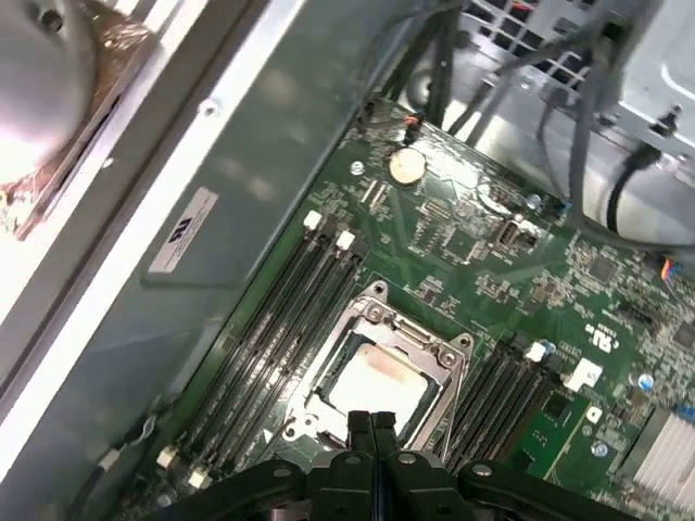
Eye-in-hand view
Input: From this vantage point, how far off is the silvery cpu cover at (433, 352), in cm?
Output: 23.6cm
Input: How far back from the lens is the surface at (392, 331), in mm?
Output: 233mm
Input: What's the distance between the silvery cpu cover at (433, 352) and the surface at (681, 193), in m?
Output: 0.177m
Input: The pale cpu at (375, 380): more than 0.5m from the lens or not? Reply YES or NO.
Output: NO
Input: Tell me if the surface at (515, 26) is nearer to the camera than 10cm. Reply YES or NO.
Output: NO
